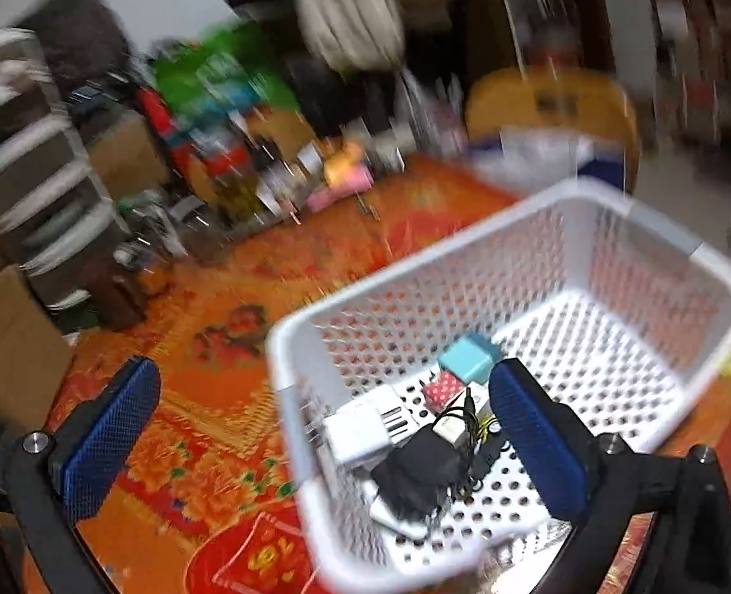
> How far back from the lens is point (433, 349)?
Roughly 0.358 m from the viewpoint.
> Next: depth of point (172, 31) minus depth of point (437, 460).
Point (172, 31) is farther by 0.817 m.
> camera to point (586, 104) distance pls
Estimated at 0.616 m.
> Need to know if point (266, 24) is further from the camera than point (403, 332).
Yep
